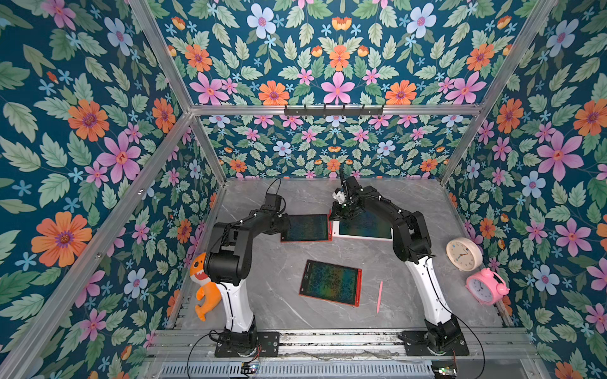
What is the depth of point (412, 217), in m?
0.674
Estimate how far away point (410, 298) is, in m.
0.848
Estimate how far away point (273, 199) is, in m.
0.839
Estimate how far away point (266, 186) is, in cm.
120.5
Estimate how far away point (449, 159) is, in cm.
117.0
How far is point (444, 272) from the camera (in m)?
0.905
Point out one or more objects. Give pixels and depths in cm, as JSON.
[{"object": "pink stylus", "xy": [379, 298], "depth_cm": 84.5}, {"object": "cream round clock", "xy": [464, 254], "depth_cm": 87.1}]
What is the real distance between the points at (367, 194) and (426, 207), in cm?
47.0
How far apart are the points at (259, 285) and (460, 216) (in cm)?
98.5
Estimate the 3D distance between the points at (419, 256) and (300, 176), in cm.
76.6
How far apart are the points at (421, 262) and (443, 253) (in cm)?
37.6
